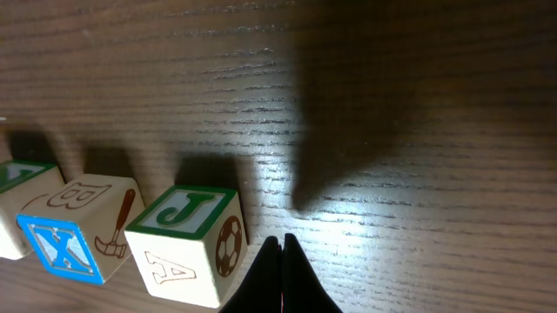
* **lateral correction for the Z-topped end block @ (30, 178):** left
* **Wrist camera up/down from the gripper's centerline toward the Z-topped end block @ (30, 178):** up
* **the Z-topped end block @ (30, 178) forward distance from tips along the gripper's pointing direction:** 3.1 cm
